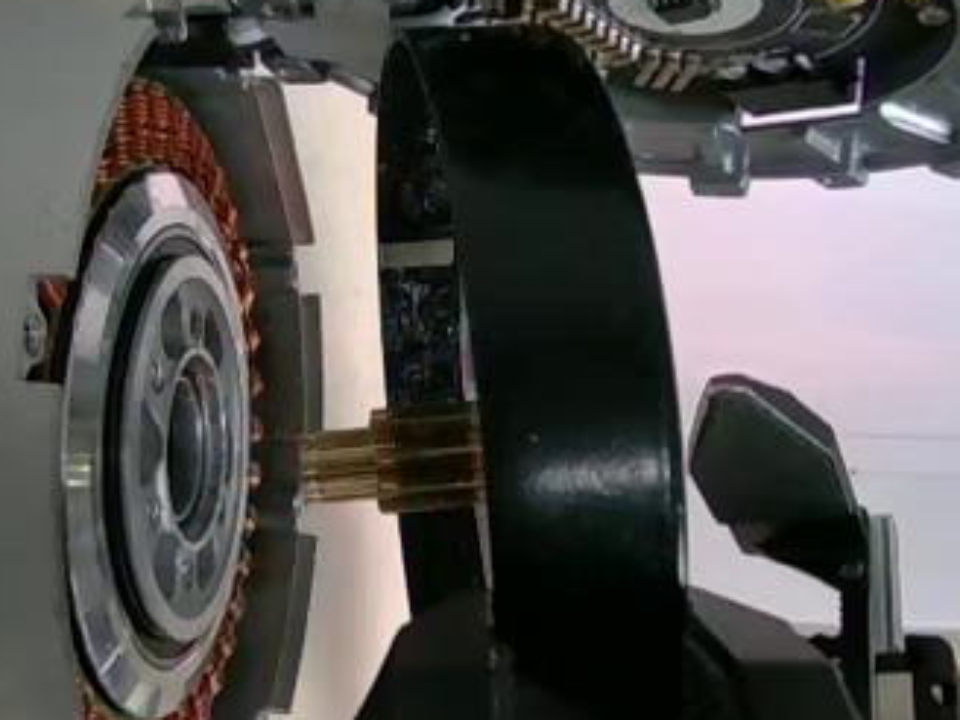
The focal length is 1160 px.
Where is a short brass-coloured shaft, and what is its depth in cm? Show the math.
Location: (387, 463)
Edge pixels: (388, 410), (395, 512)
Size in the image = sqrt((395 - 388)^2 + (512 - 410)^2) = 102 px
Real size: about 1.2 cm
Depth = focal length * real size / size in the image = 1160 * 1.2 / 102 = 13.6 cm
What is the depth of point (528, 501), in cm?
8.5
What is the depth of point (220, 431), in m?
0.144
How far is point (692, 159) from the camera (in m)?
0.151
